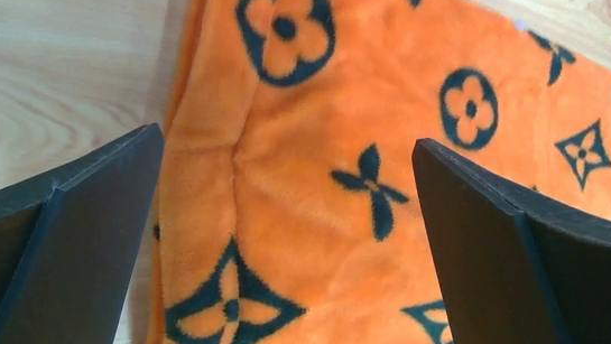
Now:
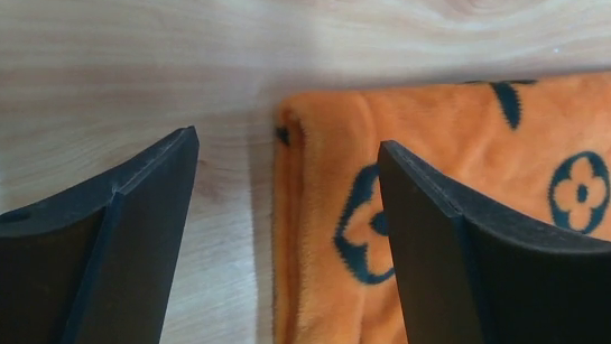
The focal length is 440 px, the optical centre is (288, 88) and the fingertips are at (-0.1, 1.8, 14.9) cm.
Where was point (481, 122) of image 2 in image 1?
out of view
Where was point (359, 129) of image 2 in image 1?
out of view
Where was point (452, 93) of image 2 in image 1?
out of view
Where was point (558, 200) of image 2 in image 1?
[448, 103]
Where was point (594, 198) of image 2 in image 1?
[482, 120]
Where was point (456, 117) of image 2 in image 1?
out of view
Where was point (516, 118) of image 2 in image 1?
out of view
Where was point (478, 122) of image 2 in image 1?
out of view
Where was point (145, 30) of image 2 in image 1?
out of view
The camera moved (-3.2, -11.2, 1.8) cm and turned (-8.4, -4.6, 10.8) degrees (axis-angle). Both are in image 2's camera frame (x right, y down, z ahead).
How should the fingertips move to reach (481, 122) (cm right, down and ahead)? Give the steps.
Match in image 1: out of view, so can't triangulate
Depth ≈ 19.8 cm
Right of the camera = (x - centre x) * depth / focal length = (481 - 288) * 19.8 / 440 = 8.7 cm
Down from the camera = (y - centre y) * depth / focal length = (122 - 88) * 19.8 / 440 = 1.5 cm
Offset = (right, down, depth) - fingertips = (8.7, 1.5, 19.8) - (-0.1, 1.8, 14.9) = (8.8, -0.3, 4.9) cm
If I closed now, would that point be between the fingertips? no
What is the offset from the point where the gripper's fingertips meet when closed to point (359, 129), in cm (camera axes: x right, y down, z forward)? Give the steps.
Match in image 1: out of view, so can't triangulate
Depth ≈ 16.6 cm
Right of the camera = (x - centre x) * depth / focal length = (359 - 288) * 16.6 / 440 = 2.7 cm
Down from the camera = (y - centre y) * depth / focal length = (129 - 88) * 16.6 / 440 = 1.5 cm
Offset = (right, down, depth) - fingertips = (2.7, 1.5, 16.6) - (-0.1, 1.8, 14.9) = (2.8, -0.3, 1.7) cm
If I closed now, would that point be between the fingertips? maybe
